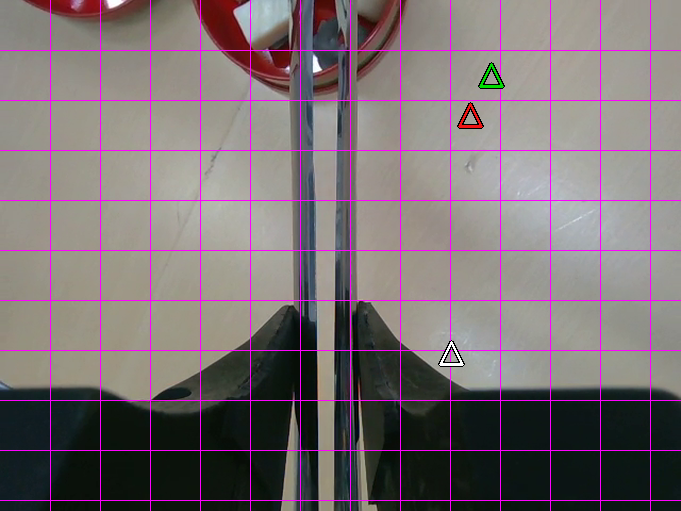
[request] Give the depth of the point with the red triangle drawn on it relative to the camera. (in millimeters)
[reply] 233 mm
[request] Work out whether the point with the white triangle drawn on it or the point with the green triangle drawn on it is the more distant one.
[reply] The point with the white triangle drawn on it
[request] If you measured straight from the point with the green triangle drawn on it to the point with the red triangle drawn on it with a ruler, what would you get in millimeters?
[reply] 23 mm
